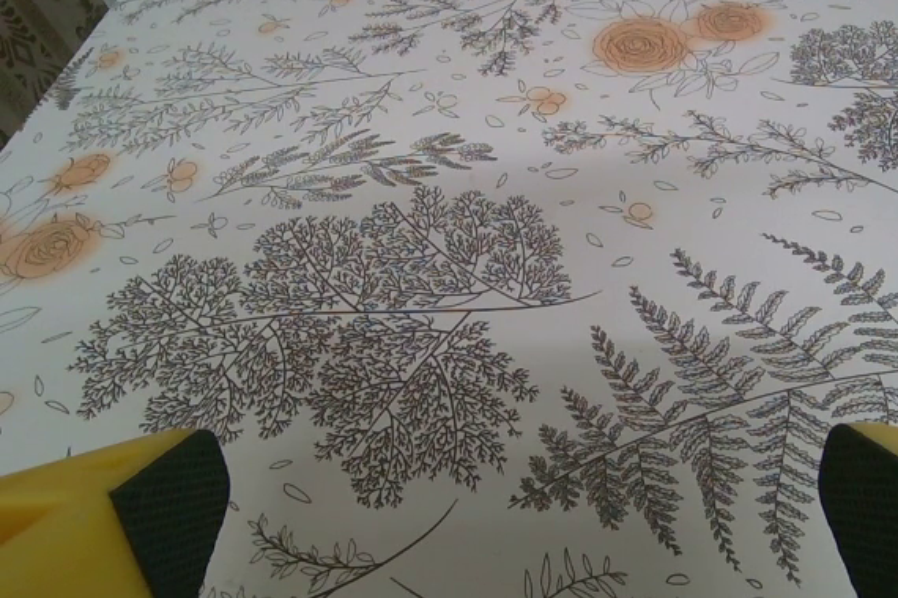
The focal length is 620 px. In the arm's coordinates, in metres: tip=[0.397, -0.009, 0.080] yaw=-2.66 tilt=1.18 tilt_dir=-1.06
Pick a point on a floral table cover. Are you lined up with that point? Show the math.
Floral table cover: pixel (520, 221)
Where the gripper would land if lowered straight down: (546, 562)
Error right in the picture: about -0.004 m
Error up in the picture: about 0.105 m
Picture right, in the arm's axes = (cos(yaw), sin(yaw)) = (cos(-2.66), sin(-2.66)) = (-0.886, -0.463)
Picture up, in the arm's axes = (-sin(yaw), cos(yaw)) = (0.463, -0.886)
Move = error right * picture right + error up * picture up = -0.004 * (-0.886, -0.463) + 0.105 * (0.463, -0.886) = (0.052, -0.091) m
Goal = tip + move = (0.397, -0.009) + (0.052, -0.091) = (0.449, -0.100) m
Length of the move = sqrt(0.052^2 + (-0.091)^2) = 0.105 m
Lined up (within 0.02 m)? 0.105 >= 0.02, so no
